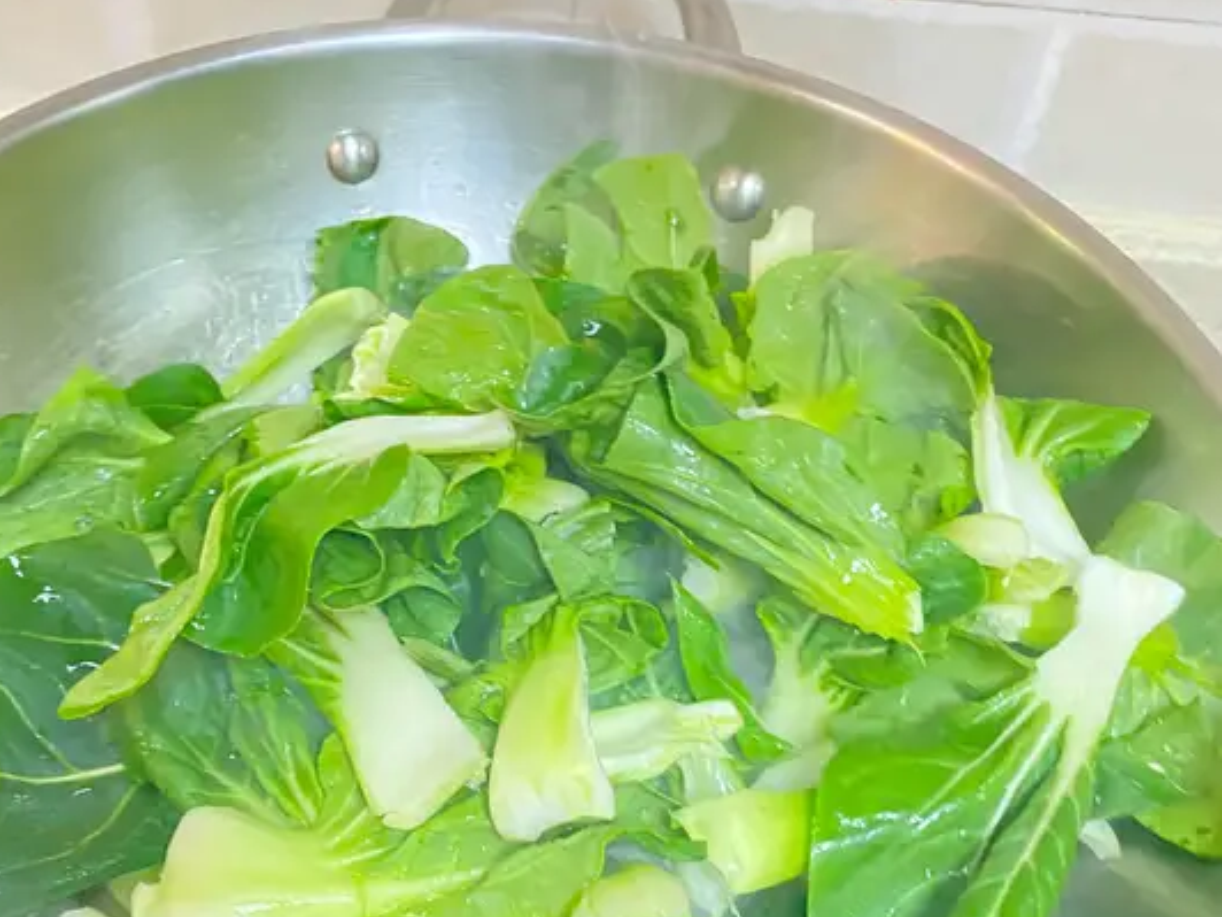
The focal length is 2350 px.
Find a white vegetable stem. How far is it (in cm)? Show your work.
Pixel: (547, 743)
Edges: (534, 842), (563, 607)
Apparent size = sqrt((563 - 534)^2 + (842 - 607)^2) = 237 px
True size: about 5.5 cm
Depth = focal length * true size / apparent size = 2350 * 5.5 / 237 = 54.5 cm
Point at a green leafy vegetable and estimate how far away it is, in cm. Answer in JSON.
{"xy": [970, 828], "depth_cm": 55.3}
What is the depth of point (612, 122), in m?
0.648
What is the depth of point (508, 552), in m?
0.573
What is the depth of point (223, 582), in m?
0.549
